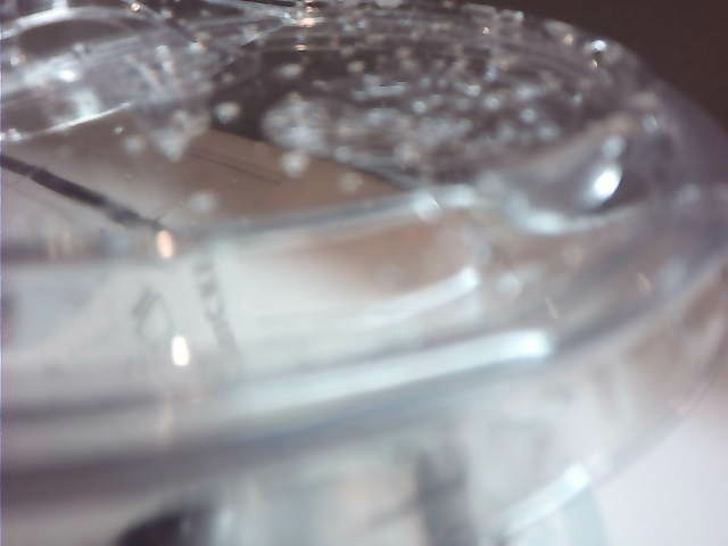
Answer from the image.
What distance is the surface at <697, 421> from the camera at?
about 7.8 inches
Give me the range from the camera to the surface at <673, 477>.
about 7.1 inches
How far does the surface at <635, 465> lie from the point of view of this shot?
about 7.3 inches
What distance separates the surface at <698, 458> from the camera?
about 7.3 inches
